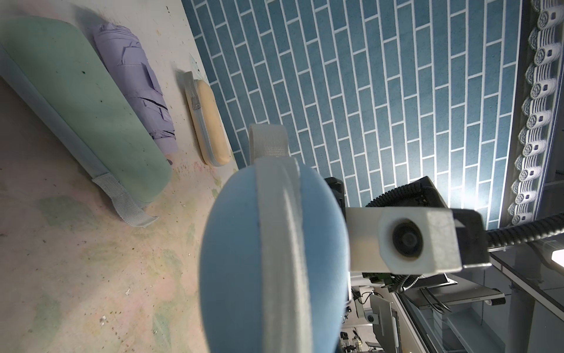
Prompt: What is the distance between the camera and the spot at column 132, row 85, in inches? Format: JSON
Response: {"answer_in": 9.8}

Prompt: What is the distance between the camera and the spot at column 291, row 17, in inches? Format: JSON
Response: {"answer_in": 21.6}

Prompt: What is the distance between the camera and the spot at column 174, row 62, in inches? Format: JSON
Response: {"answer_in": 16.2}

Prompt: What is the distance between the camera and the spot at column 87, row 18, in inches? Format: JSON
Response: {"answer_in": 9.7}

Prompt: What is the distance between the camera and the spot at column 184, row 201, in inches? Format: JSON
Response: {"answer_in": 13.8}

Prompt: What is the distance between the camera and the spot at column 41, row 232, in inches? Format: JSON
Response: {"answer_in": 6.5}

